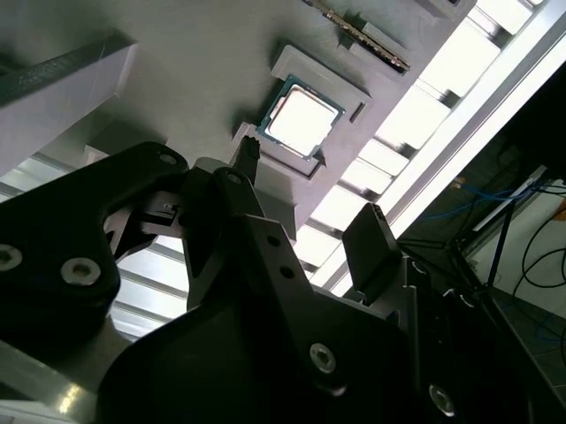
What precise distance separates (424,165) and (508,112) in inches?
2.30

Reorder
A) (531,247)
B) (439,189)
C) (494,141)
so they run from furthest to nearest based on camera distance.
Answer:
1. (531,247)
2. (494,141)
3. (439,189)

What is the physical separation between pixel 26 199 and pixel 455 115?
228 mm

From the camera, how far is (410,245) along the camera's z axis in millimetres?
1263

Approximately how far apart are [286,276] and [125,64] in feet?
0.55

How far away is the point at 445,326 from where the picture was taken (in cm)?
9.0

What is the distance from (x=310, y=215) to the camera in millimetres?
253

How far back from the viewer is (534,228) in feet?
3.84

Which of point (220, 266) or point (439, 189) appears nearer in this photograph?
point (220, 266)

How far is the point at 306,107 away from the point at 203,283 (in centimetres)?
12.7

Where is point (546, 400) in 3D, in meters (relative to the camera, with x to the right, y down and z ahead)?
(0.063, 0.045, 0.082)

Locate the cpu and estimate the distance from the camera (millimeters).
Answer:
[301,119], 197 millimeters

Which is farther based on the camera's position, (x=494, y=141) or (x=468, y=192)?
(x=468, y=192)

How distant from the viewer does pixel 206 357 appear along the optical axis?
62 mm

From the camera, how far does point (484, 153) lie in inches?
45.72

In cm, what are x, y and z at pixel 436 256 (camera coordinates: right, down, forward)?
(56.7, 17.3, 128.5)

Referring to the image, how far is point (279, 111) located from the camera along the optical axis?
0.638 ft

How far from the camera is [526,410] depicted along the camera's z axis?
3.07 inches
